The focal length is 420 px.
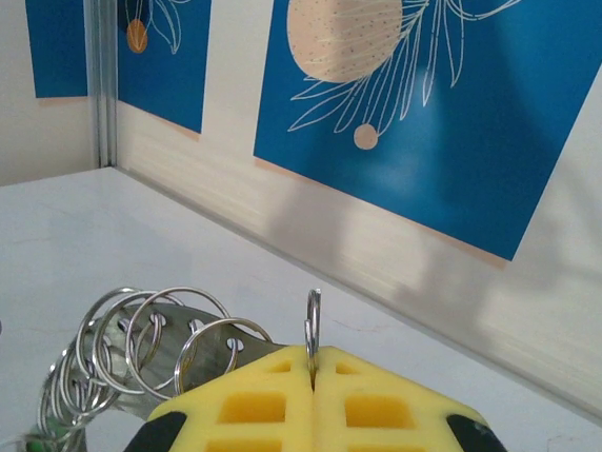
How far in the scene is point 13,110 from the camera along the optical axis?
738 mm

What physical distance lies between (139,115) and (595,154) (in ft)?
2.495

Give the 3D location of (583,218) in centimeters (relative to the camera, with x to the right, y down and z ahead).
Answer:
(30.8, -0.8, 44.1)

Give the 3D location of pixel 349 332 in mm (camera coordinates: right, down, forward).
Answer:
(62, 135, 526)

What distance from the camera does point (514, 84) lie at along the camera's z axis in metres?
0.443

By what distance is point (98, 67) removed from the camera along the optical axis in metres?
0.813

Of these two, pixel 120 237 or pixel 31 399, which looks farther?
pixel 120 237

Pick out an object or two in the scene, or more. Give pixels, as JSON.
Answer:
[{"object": "keyring", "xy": [313, 325]}, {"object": "metal plate", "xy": [148, 330]}]

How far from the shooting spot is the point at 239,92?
66.3 cm

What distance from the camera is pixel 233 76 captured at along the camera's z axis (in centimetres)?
66.1

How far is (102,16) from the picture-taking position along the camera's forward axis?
30.49 inches

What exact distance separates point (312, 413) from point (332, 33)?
561 millimetres

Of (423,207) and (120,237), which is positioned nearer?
(423,207)

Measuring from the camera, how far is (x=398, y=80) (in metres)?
0.514

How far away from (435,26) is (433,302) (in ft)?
1.156

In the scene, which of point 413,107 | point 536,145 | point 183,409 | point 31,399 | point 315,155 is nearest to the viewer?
point 183,409

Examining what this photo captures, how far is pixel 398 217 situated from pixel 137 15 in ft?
1.973

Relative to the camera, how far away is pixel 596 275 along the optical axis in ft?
1.470
